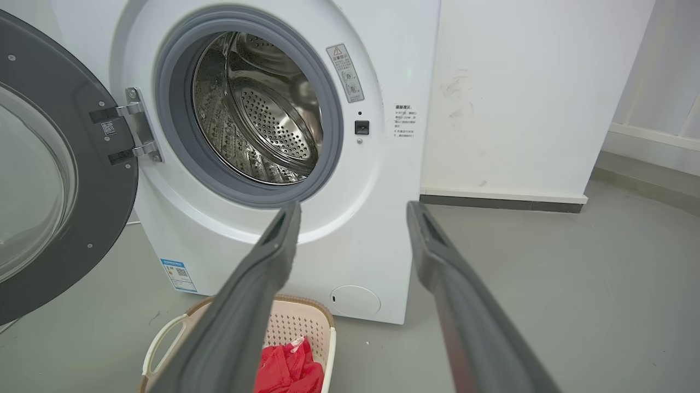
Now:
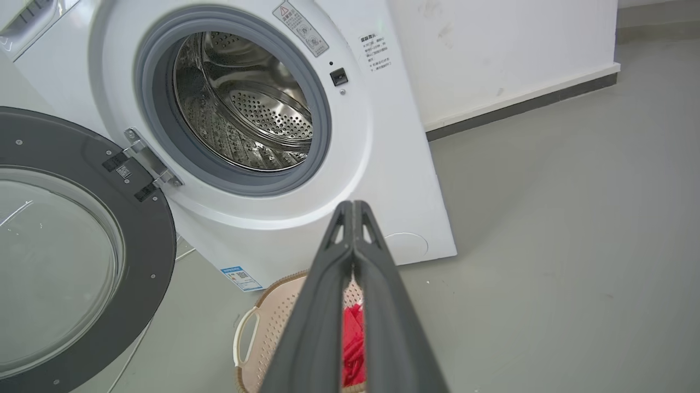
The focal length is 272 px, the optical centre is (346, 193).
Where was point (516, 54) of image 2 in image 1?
[507, 158]
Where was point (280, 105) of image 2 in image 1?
[286, 118]
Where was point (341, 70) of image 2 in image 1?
[366, 122]
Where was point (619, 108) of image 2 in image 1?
[576, 235]
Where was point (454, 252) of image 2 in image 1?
[401, 321]
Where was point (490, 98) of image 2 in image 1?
[473, 185]
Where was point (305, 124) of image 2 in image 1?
[302, 145]
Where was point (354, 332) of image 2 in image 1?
[281, 376]
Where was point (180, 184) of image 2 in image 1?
[159, 160]
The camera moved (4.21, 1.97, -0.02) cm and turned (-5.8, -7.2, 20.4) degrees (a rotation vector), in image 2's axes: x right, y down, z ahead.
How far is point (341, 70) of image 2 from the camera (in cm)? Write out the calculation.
Same point in image 1: (366, 122)
Lens distortion: small
With the camera's turn undone = (366, 122) rotated by (5.8, 7.2, -20.4) degrees = (369, 82)
Shift in x = 369 - 341 = 28 px
Pixels from centre = 369 - 346 = 23 px
Depth = (focal length · move right - pixels from centre · move ahead) / shift = (272 · 4.21 - 23 · (-0.02)) / 28 = (1145.12 - (-0.46)) / 28 = 1145.58 / 28 = 40.9 cm
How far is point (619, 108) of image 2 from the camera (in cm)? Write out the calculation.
Same point in image 1: (576, 235)
Lens distortion: too large to triangulate
Depth ≈ 80.4 cm
